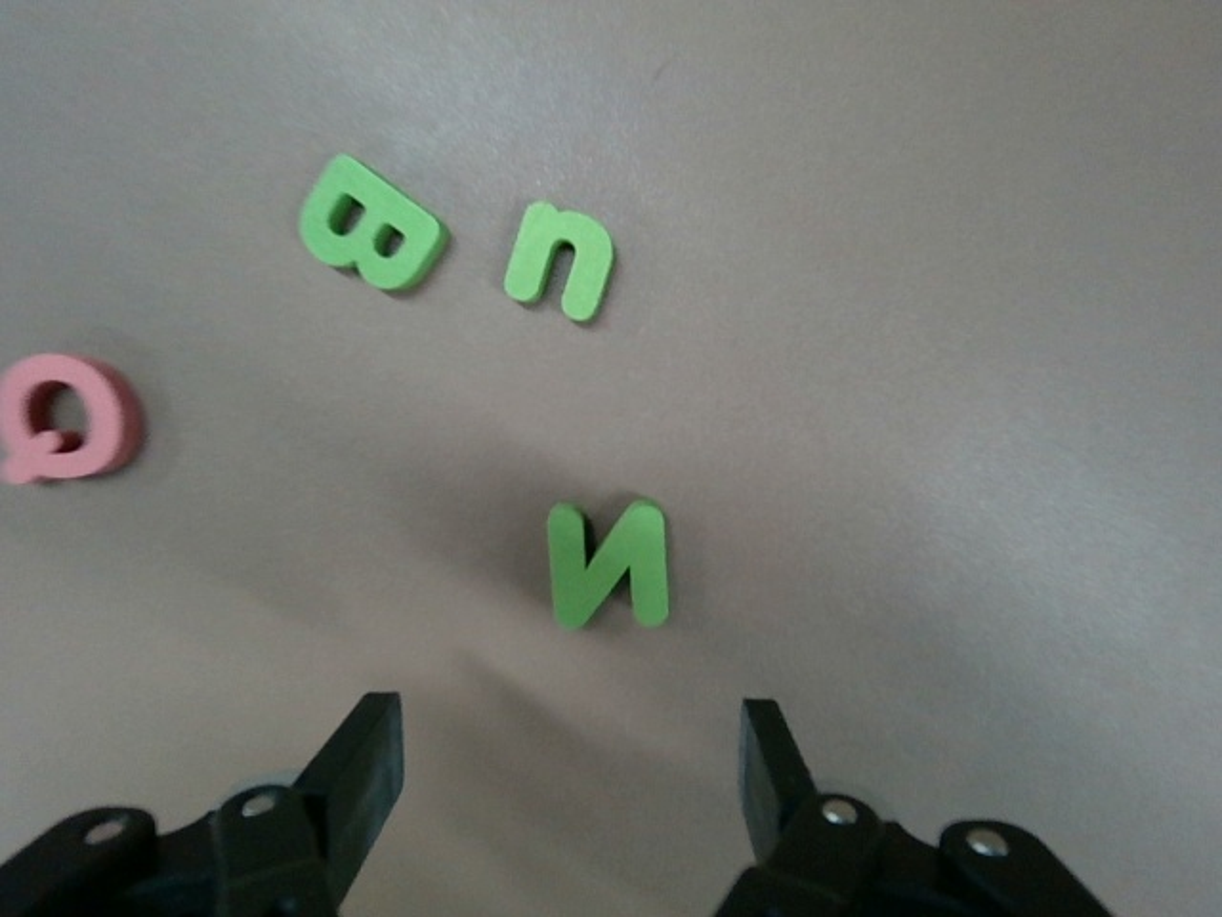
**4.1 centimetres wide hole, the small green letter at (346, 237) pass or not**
yes

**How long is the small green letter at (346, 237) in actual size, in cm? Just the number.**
3.3

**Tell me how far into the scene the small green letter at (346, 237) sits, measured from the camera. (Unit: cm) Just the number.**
17.9

